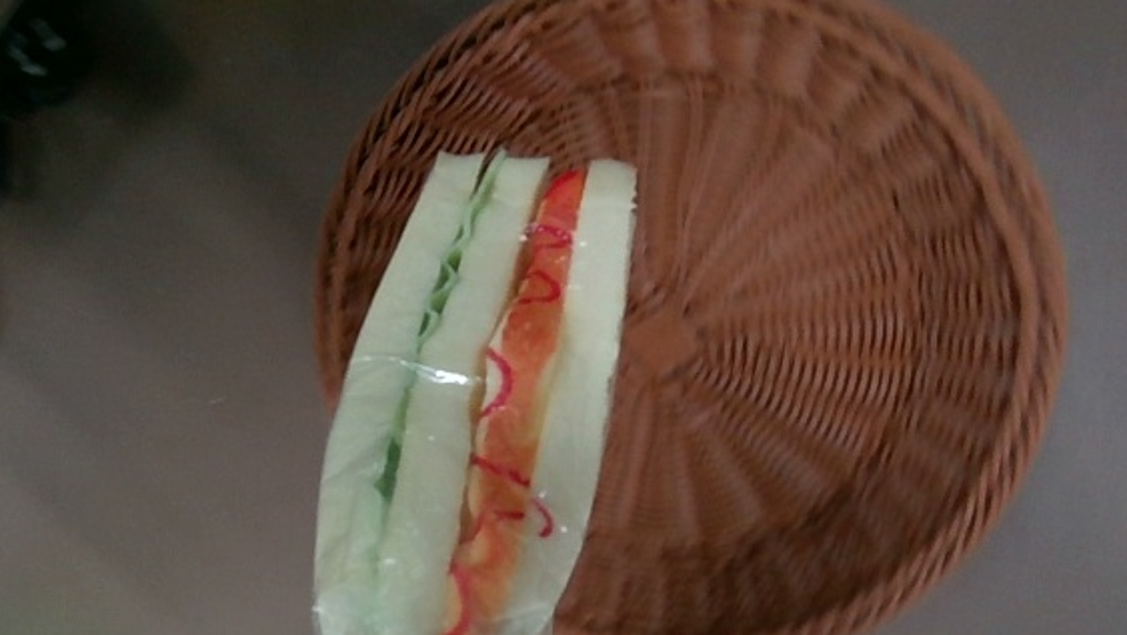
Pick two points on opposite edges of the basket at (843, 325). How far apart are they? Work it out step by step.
Actual size ≈ 28.4 cm
Edge pixels: (456, 31), (956, 561)
Apparent size = sqrt((956 - 456)^2 + (561 - 31)^2) = 729 px
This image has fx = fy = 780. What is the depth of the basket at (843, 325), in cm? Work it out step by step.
Depth = focal length * actual size / apparent size = 780 * 28.4 / 729 = 30.4 cm
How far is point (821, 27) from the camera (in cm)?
26.8
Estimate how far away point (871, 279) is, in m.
0.321
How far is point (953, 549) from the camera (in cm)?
30.8
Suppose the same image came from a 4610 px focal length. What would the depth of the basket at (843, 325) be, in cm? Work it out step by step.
Depth = focal length * actual size / apparent size = 4610 * 28.4 / 729 = 179.6 cm
